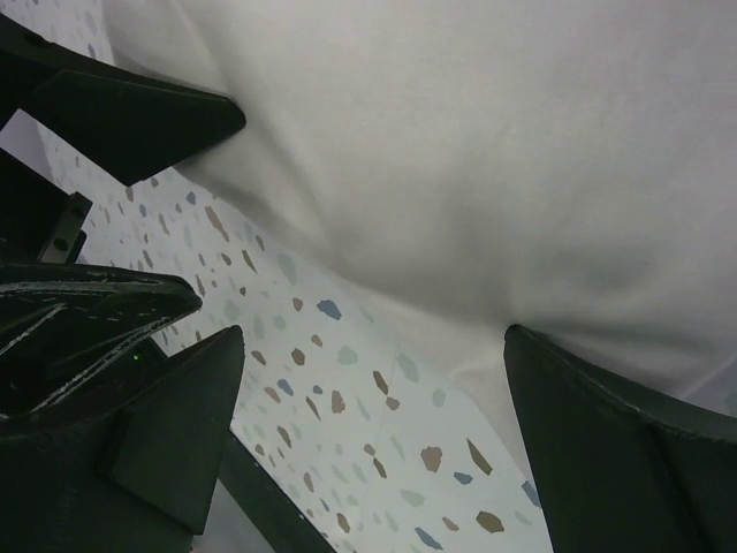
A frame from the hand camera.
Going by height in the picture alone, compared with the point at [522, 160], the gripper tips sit lower.
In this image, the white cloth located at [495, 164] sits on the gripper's right.
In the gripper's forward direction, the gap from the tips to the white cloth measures 3.9 cm.
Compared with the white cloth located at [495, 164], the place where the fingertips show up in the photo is lower.
